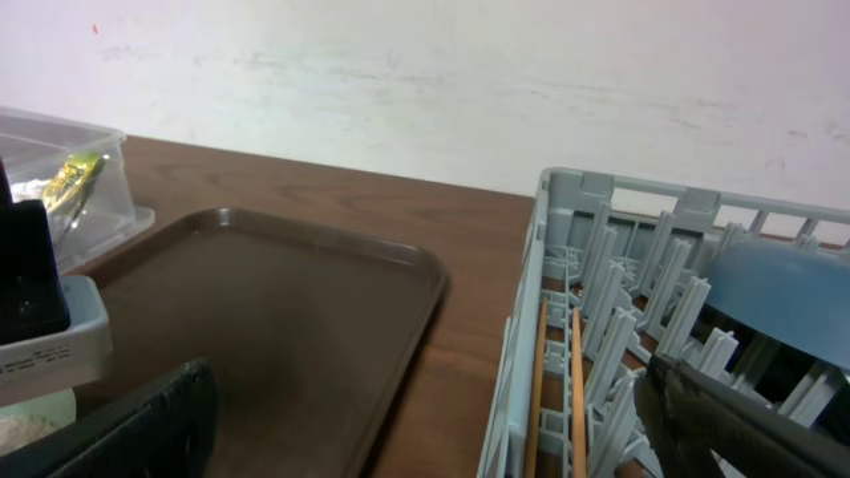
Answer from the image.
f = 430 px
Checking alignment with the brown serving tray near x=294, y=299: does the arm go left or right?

Left

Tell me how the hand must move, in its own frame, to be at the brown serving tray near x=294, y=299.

Left 4.5 in; down 5.4 in; forward 9.9 in

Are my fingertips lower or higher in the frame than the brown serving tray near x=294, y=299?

Lower

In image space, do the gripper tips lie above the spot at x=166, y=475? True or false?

True

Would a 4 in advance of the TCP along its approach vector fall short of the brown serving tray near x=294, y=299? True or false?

True

